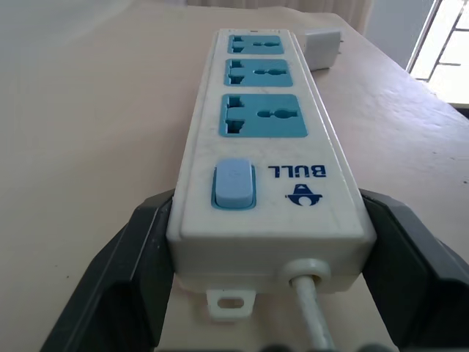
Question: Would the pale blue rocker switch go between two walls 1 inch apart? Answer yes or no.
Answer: yes

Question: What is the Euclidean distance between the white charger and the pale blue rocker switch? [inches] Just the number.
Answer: 9.5

